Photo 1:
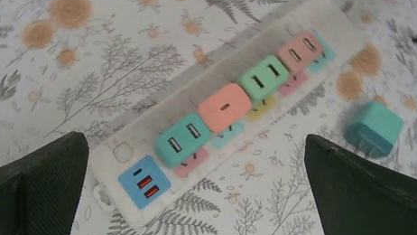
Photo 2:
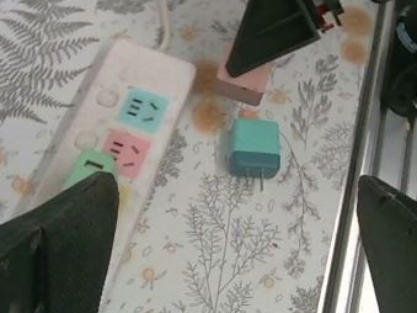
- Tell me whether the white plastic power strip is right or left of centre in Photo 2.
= left
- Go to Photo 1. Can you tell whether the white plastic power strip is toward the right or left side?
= right
